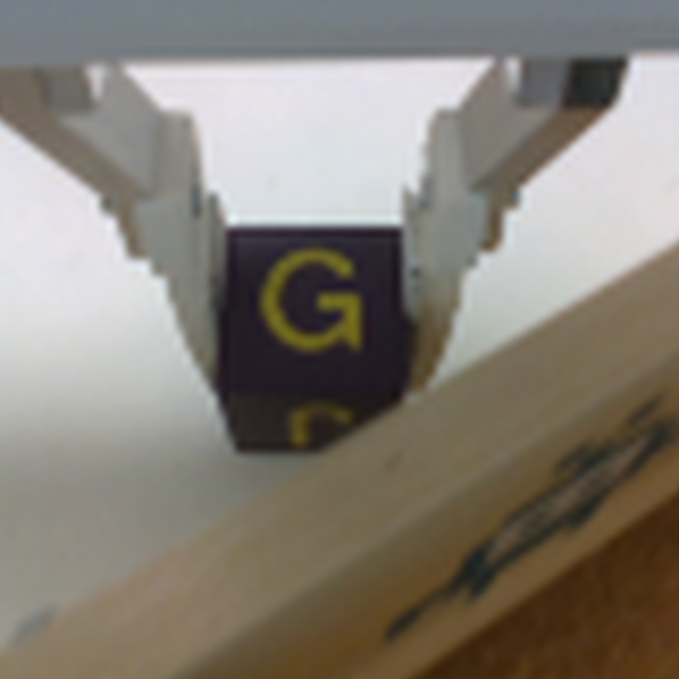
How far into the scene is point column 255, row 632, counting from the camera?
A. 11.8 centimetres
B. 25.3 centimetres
A

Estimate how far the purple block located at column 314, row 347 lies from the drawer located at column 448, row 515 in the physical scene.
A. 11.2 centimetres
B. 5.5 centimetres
B

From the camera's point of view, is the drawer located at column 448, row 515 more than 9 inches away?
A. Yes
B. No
B

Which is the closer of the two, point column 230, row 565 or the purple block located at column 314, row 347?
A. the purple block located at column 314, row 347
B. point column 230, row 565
B

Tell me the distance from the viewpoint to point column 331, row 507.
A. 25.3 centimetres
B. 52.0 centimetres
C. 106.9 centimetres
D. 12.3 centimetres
D

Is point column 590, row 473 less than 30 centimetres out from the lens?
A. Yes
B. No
A

